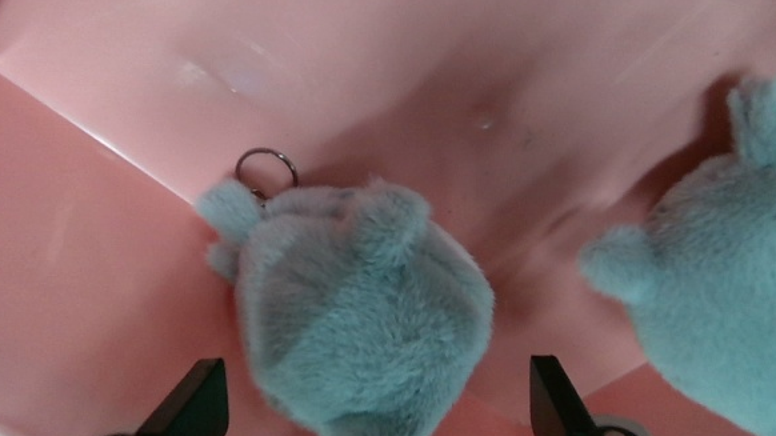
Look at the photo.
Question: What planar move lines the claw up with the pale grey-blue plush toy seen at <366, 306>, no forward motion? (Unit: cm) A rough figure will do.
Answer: Lining the jaws up with the pale grey-blue plush toy seen at <366, 306> requires a translation of 0 centimetres to the left and 3 centimetres up.

